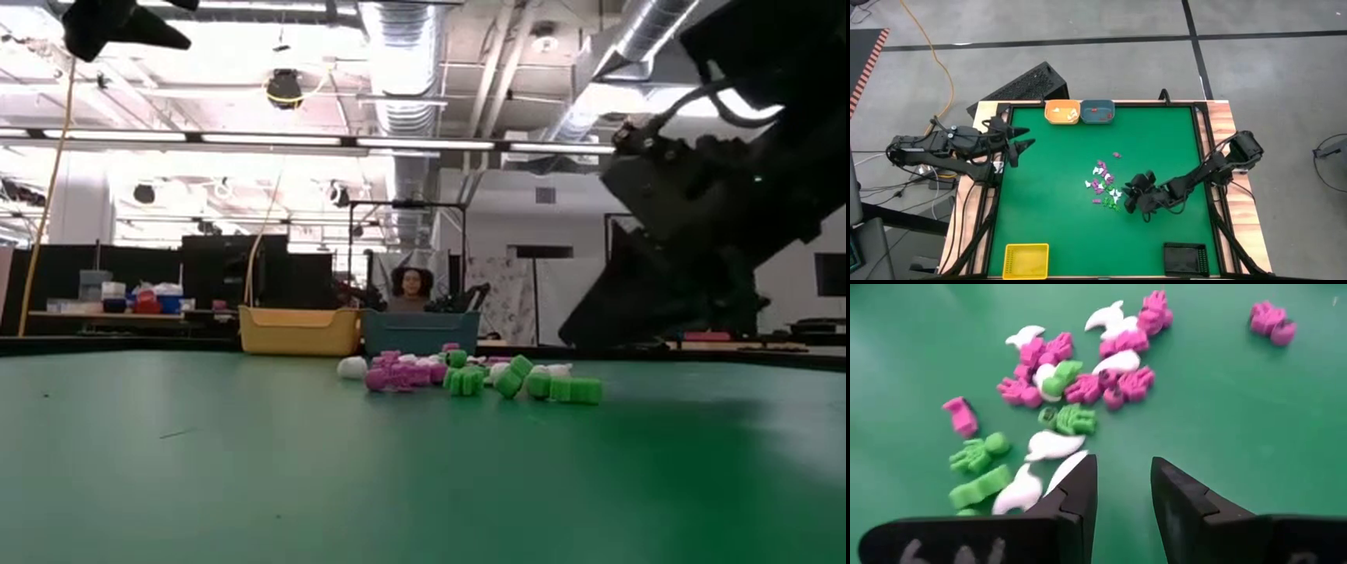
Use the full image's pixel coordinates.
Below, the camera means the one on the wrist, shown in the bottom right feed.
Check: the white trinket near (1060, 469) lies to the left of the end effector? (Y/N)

Y

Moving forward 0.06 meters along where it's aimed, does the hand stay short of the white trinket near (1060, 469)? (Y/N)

N

